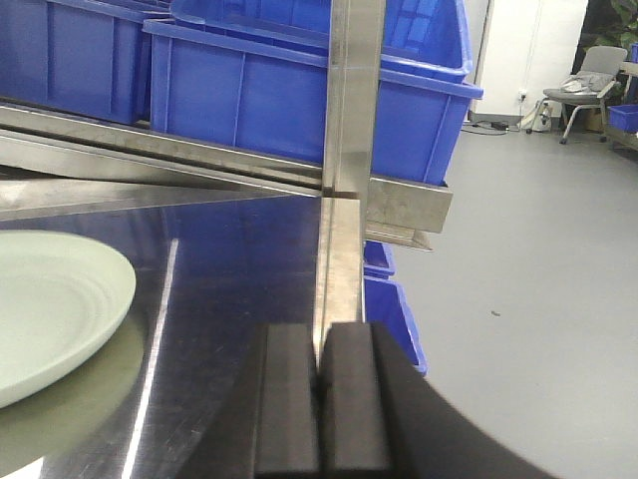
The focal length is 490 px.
From the lens, point (612, 428) is about 1.30m away.
Point (209, 404) is at a depth of 0.31m.
The z-distance from the camera to point (136, 348) is 0.35m.
